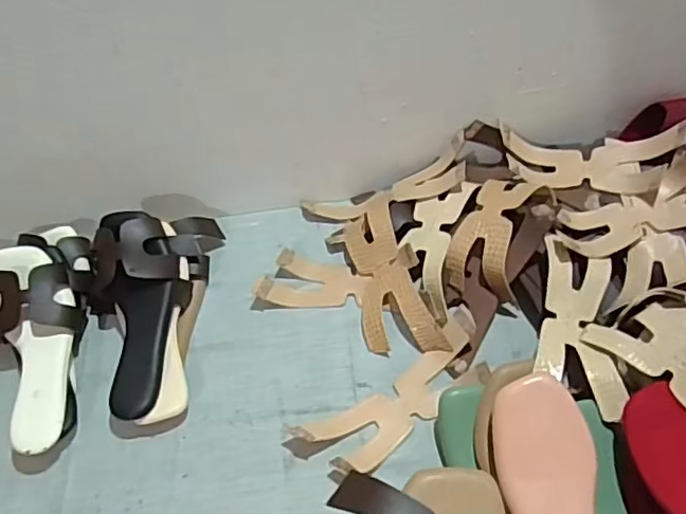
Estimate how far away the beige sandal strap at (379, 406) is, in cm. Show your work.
Endpoints: (297, 439), (468, 310)
Real span ≈ 21.6 cm
Span in pixels = √((468 − 297)² + (439 − 310)²) = 214 px
Focal length ≈ 630 px
Distance from the camera = focal length × real span / span in pixels = 630 × 21.6 / 214 = 63.6 cm
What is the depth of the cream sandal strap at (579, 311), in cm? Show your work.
Endpoints: (548, 235), (618, 421)
Real span ≈ 20.0 cm
Span in pixels = √((618 − 548)² + (421 − 235)²) = 199 px
Distance from the camera = focal length × real span / span in pixels = 630 × 20.0 / 199 = 63.3 cm
